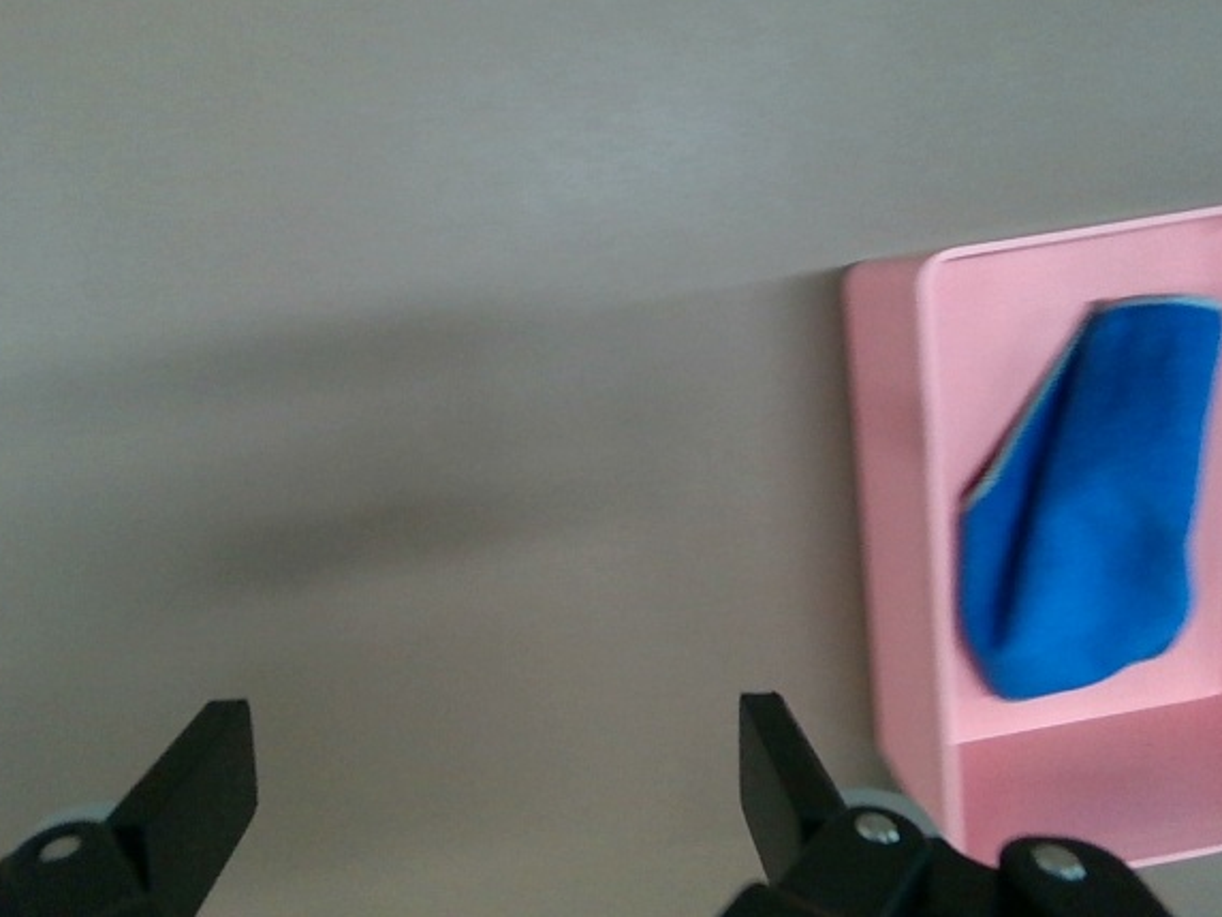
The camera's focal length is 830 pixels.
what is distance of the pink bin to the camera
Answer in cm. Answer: 47.6
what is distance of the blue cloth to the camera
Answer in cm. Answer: 43.5
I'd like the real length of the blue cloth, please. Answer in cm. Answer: 22.0
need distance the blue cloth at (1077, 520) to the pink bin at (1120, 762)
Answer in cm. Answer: 16.0
